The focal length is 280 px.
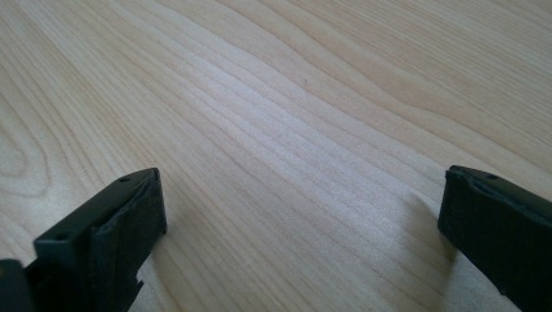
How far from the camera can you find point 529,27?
0.142m

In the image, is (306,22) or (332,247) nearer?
(332,247)

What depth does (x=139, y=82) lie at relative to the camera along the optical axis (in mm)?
122

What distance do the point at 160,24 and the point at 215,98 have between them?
5.6 cm

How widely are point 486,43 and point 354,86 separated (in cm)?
7.4

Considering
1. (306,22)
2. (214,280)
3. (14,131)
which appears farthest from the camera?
(306,22)

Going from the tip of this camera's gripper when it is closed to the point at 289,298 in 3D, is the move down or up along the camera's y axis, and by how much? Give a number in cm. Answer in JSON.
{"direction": "down", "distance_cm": 3.5}

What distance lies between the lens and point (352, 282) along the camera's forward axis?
87mm

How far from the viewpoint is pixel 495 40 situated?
0.450ft

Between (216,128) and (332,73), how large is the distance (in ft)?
0.187

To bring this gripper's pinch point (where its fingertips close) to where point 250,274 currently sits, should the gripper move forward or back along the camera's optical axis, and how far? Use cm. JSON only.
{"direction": "back", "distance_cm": 2.4}

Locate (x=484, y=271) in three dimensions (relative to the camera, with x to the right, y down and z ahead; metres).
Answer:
(0.054, 0.029, 0.072)

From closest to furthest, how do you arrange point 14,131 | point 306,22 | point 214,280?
point 214,280 < point 14,131 < point 306,22

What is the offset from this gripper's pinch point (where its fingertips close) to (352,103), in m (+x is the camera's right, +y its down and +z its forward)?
(0.023, -0.031, 0.006)

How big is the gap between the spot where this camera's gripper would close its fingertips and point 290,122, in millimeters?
22

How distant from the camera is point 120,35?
5.35 inches

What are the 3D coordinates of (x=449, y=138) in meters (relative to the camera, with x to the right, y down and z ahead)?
(0.069, -0.007, 0.111)

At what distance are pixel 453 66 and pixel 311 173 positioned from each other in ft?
0.286

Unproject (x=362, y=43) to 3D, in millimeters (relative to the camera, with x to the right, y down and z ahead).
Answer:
(42, -54, 135)

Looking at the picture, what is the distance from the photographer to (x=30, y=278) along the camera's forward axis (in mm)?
47

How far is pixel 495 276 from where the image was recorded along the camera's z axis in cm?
6.9

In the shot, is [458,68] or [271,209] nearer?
[271,209]

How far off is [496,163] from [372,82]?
5.7 cm

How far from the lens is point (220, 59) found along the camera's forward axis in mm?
129

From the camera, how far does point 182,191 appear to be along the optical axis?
10.0 centimetres

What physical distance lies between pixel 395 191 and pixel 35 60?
0.165 meters
